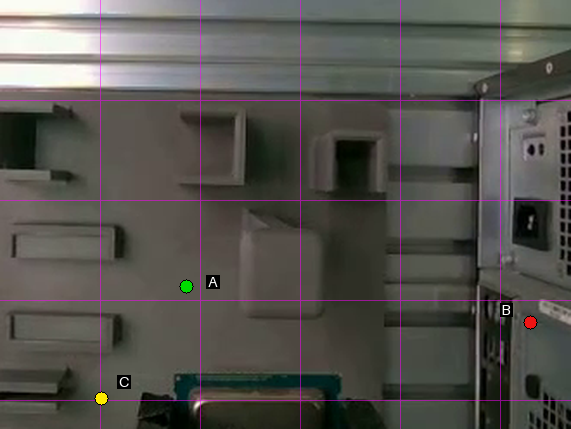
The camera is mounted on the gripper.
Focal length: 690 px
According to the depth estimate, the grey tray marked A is 368 mm from the camera.
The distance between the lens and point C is 367 mm.
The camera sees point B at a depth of 323 mm.
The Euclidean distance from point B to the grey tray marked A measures 169 mm.
